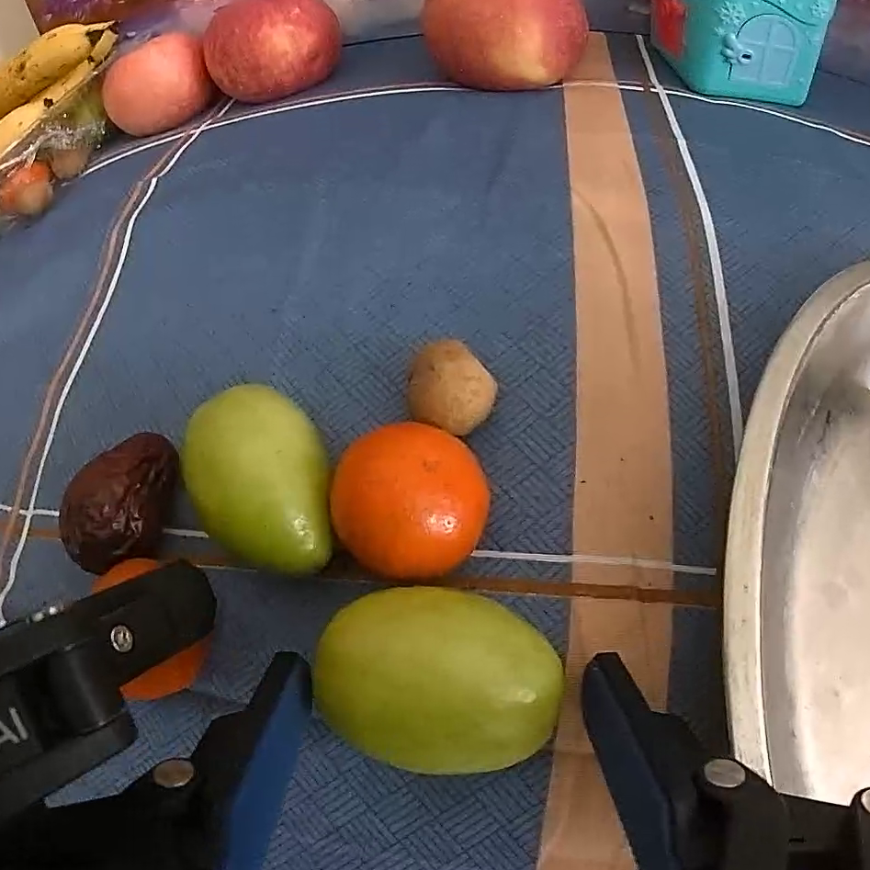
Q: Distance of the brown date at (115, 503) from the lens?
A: That's 13.4 centimetres.
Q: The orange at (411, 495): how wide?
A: Somewhere near 3.5 centimetres.
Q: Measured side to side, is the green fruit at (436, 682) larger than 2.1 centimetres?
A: yes
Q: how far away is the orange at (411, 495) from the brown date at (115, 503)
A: Around 8.3 centimetres, point to point.
